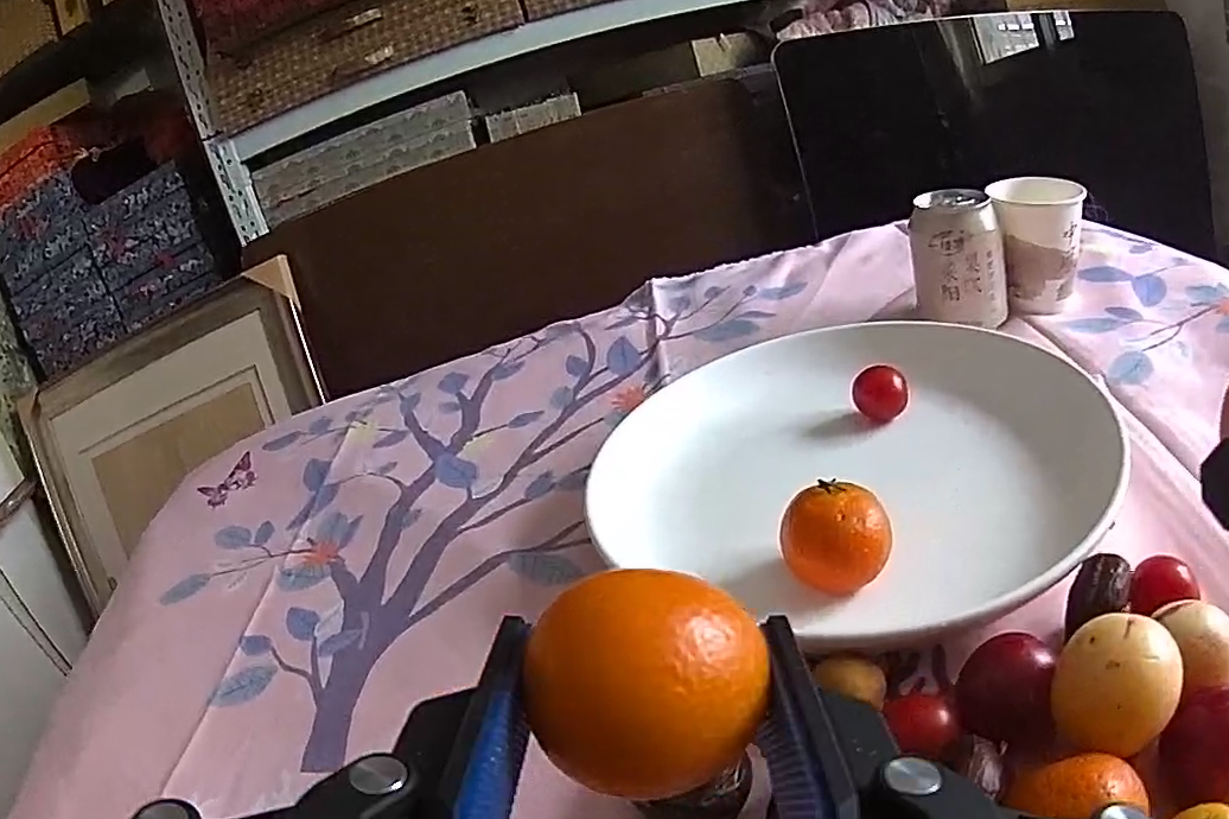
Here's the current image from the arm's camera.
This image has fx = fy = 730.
1. If I crop a thin strip at a time from the left side, which of the cherry tomato located at (x=879, y=392) or the mandarin located at (x=642, y=671) stays in the picture longer?
the cherry tomato
2. If fog creeps into the image from the top edge, which of the mandarin located at (x=642, y=671) or the paper cup is swallowed first?
the paper cup
3. Trimming the picture strip by strip from its bottom, does the paper cup survive longer than the mandarin located at (x=642, y=671)?
yes
4. Would a person facing the camera see the mandarin located at (x=642, y=671) to the right of the paper cup?
yes
5. For a person standing where the camera is and facing the same way, which hand, right or left, is farther from the cherry tomato located at (x=879, y=392)?
left
6. To grab the paper cup, should the gripper move toward the right or left side of the image?
right
